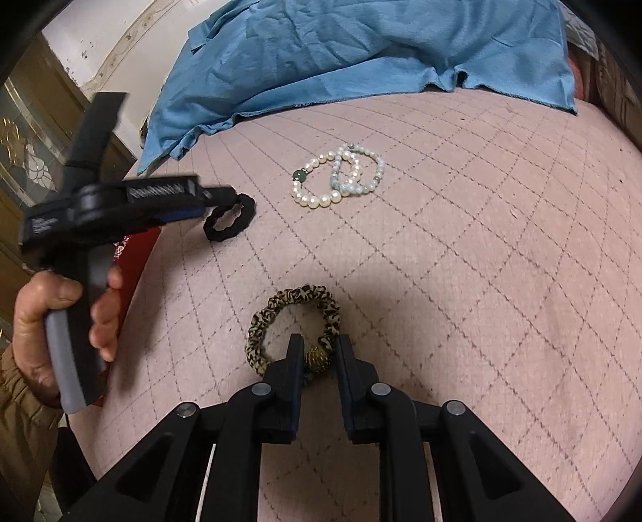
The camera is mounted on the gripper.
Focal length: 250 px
Let me know whether the surface at [173, 294] is farther from the camera than 13 cm. True or false?
true
How long would a straight line from the surface at [178, 316] to the leopard-print scrunchie at [295, 321] be? Round it. Answer in a sentence.
It's about 11 cm.
Out of the surface at [178, 316] and the leopard-print scrunchie at [295, 321], which one is the farther away? Answer in a sentence.
I think the surface at [178, 316].
